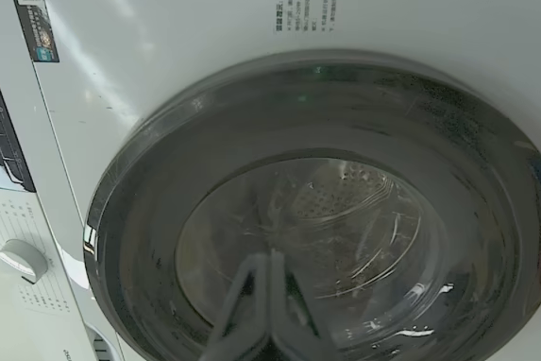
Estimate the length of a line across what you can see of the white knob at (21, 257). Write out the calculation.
Physical size ≈ 5.3 cm
Edge pixels: (5, 244), (42, 275)
Size in the image = √((42 - 5)² + (275 - 244)²) = 48 px
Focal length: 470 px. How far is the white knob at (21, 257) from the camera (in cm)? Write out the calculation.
Depth = focal length · physical size / size in the image = 470 · 5.3 / 48 = 51.9 cm
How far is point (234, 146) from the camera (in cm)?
39.8
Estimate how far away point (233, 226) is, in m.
0.510
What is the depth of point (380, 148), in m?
0.401
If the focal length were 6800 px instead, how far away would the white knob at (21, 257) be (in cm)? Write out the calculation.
Depth = focal length · physical size / size in the image = 6800 · 5.3 / 48 = 750.8 cm
